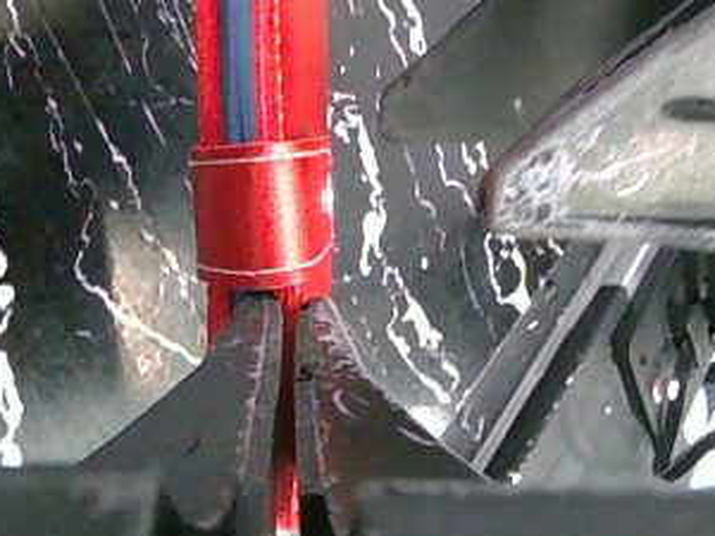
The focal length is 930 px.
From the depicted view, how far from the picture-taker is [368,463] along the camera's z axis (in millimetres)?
84

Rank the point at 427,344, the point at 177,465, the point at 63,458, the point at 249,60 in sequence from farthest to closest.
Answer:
the point at 427,344, the point at 63,458, the point at 249,60, the point at 177,465

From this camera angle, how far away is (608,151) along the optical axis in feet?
0.533

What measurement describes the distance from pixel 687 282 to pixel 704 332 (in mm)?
29

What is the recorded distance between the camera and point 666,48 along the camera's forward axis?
15.8 cm

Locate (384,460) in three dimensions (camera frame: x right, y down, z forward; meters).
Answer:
(0.002, 0.017, 0.084)

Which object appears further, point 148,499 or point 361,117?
point 361,117

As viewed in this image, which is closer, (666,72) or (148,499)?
(148,499)

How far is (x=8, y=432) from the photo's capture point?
204 millimetres

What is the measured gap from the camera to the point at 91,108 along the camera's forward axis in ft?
0.724

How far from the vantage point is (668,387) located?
46.0 cm

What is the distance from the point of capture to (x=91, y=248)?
0.726 feet

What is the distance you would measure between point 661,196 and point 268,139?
0.243 feet

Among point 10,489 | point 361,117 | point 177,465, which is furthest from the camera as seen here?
point 361,117

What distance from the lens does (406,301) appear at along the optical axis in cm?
31.7

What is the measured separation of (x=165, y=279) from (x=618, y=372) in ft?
0.859

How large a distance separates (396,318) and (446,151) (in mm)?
67

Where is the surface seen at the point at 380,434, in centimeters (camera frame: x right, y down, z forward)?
(0.2, 1.6, 9.1)

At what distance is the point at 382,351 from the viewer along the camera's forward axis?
30.7 centimetres

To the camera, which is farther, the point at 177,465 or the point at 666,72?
the point at 666,72

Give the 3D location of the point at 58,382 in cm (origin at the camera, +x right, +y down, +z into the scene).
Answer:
(-6.9, 2.6, 21.4)

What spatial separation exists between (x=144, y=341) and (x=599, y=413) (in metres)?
0.249

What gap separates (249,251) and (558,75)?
0.129 meters
